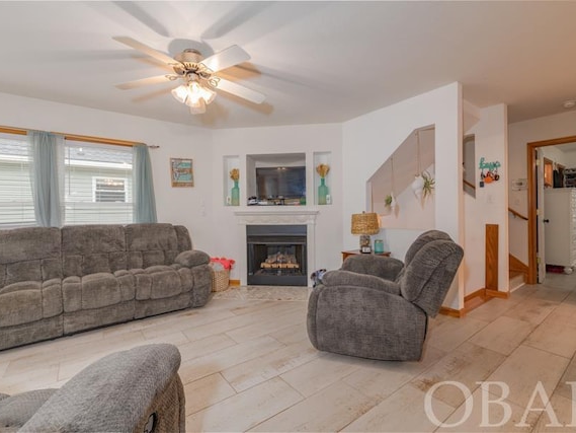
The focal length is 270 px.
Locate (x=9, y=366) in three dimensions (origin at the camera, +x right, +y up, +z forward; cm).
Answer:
(-205, -111, 207)

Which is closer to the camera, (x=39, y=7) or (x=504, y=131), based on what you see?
(x=39, y=7)

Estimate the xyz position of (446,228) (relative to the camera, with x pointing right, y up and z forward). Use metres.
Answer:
(1.70, -0.13, 2.88)

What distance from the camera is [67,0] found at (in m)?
1.64

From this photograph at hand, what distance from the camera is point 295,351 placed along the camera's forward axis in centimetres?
218

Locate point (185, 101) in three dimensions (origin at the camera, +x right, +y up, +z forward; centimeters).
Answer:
(-78, 88, 212)

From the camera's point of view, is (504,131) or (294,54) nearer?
(294,54)

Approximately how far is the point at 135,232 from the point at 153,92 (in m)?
1.62

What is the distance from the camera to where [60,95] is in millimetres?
3012

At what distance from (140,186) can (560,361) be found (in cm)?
446

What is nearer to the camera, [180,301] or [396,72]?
[396,72]

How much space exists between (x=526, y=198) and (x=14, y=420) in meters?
5.33

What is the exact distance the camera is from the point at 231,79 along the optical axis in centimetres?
261

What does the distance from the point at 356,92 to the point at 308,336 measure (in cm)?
250

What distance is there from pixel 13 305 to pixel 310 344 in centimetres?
242

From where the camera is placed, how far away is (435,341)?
2.29 metres

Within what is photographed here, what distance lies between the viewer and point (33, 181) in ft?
9.94

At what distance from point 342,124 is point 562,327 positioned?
3.32 metres

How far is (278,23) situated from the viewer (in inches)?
72.1

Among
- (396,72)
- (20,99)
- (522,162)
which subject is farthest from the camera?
(522,162)

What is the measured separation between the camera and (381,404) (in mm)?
1567

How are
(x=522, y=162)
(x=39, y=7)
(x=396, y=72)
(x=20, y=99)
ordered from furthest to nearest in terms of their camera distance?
(x=522, y=162) > (x=20, y=99) > (x=396, y=72) > (x=39, y=7)

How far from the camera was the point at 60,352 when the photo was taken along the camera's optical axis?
88.7 inches
